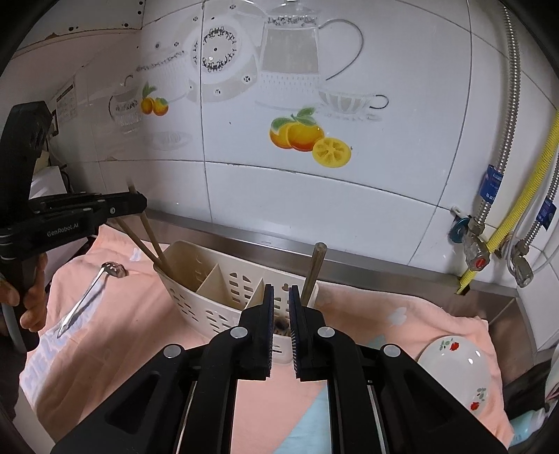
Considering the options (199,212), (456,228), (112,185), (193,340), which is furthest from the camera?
(112,185)

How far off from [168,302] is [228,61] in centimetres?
39.2

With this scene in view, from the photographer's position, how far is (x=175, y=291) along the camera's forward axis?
0.781 feet

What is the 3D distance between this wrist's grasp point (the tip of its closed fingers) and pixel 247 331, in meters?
0.05

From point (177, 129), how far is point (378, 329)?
45.7 cm

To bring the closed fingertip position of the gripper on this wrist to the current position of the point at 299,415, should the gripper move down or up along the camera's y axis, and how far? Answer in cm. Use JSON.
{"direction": "down", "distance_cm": 20.6}

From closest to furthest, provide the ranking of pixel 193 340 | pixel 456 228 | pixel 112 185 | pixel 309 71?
pixel 309 71 → pixel 456 228 → pixel 193 340 → pixel 112 185

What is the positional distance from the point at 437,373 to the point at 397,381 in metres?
0.35

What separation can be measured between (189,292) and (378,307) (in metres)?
0.28

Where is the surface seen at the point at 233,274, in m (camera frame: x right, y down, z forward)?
(-0.059, 0.047, 0.270)

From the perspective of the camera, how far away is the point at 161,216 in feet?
1.19

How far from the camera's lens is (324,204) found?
10.90 inches

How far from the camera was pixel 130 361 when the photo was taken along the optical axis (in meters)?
0.24

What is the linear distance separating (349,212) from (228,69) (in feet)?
0.79

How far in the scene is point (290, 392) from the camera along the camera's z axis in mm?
246

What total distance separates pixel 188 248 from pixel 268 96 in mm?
219

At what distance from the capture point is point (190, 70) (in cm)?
20.2

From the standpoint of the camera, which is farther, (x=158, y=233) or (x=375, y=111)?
(x=158, y=233)

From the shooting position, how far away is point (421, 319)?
0.961 ft

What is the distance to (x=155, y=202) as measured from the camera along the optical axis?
0.37 meters

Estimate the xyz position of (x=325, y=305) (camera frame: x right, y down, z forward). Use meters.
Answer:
(0.079, 0.116, 0.346)

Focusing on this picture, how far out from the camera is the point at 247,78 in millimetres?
200

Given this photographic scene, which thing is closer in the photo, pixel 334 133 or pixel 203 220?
pixel 334 133

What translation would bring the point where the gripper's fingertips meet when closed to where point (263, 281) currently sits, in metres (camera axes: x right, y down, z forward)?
(-0.020, 0.017, 0.128)

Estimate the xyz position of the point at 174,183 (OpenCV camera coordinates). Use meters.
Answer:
(-0.177, -0.092, 0.325)

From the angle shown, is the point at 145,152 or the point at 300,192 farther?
the point at 145,152

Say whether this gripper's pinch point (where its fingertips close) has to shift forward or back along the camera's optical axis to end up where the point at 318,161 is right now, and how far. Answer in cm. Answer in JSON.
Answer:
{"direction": "forward", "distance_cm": 11.5}
